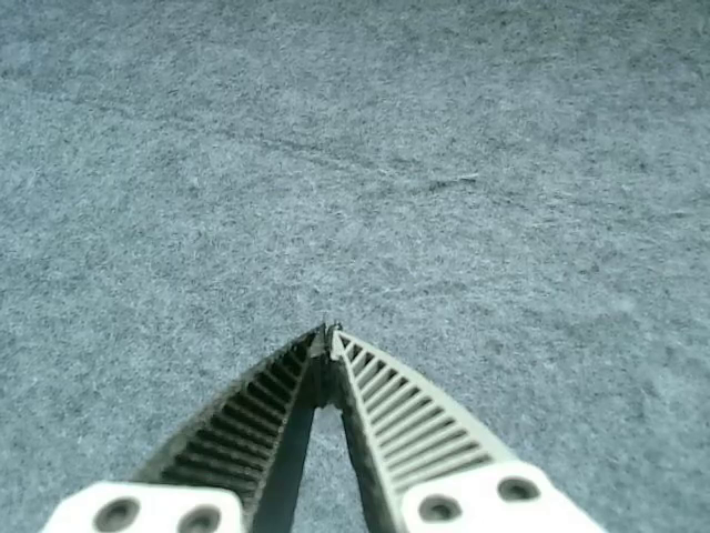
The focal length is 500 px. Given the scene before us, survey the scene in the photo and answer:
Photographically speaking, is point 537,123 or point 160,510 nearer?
point 160,510

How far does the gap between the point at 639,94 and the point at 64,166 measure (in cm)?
27.6

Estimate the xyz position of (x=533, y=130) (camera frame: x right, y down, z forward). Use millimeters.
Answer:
(80, -61, 225)

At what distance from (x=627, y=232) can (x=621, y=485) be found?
95mm

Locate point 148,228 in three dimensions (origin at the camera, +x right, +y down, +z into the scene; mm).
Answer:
(-94, -17, 230)

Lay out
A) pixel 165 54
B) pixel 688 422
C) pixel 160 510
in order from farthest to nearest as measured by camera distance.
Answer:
pixel 165 54 → pixel 688 422 → pixel 160 510

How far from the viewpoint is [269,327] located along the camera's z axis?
7.95 inches

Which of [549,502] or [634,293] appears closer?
[549,502]

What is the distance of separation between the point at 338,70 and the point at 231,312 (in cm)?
13.6

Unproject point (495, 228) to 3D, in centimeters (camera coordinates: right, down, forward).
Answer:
(5.8, -1.6, 20.7)

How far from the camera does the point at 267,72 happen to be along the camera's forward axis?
262 mm

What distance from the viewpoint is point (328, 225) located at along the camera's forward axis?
0.22m

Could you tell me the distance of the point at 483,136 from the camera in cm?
22.7

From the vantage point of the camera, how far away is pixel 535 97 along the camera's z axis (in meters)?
0.23

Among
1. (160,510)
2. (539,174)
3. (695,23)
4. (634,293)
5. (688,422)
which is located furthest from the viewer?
(695,23)

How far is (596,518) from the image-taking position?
0.526 ft

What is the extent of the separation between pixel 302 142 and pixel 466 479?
0.626ft

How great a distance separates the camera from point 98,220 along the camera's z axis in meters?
0.23

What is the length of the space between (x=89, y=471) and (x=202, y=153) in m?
0.14

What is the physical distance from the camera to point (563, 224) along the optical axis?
8.06 inches

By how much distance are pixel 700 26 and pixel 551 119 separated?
0.09 meters

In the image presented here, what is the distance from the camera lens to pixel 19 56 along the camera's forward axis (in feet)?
0.96

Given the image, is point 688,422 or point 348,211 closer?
point 688,422
